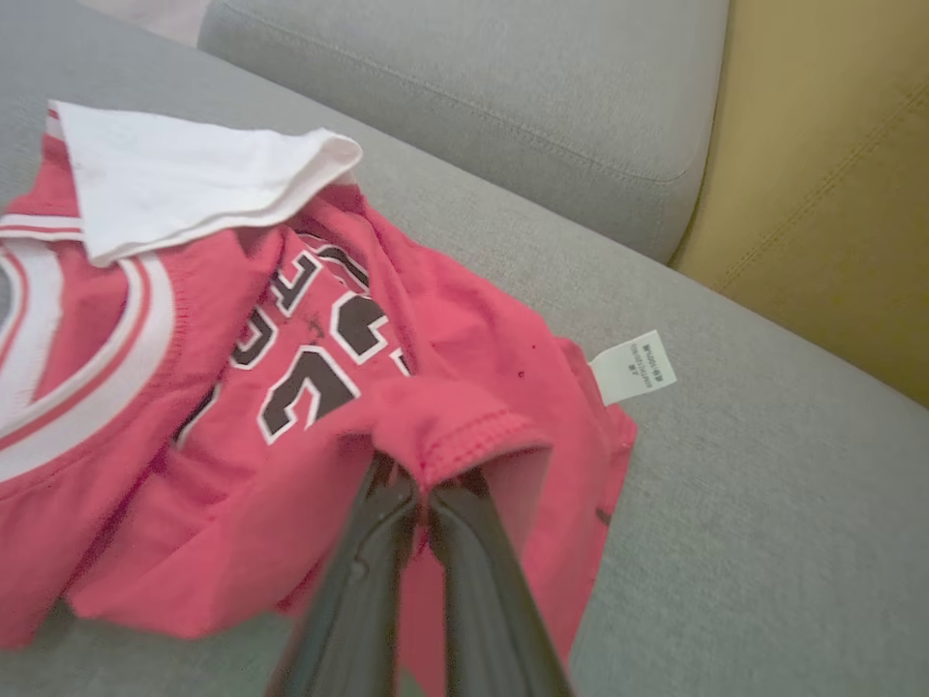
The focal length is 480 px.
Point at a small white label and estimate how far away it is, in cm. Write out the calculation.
Pixel: (634, 368)
Edges: (621, 342), (643, 394)
Size in pixels = sqrt((643 - 621)^2 + (394 - 342)^2) = 56 px
Real size ≈ 2.6 cm
Distance = focal length * real size / size in pixels = 480 * 2.6 / 56 = 22.3 cm
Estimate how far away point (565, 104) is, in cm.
44.4
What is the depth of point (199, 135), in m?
0.238
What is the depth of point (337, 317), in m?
0.191
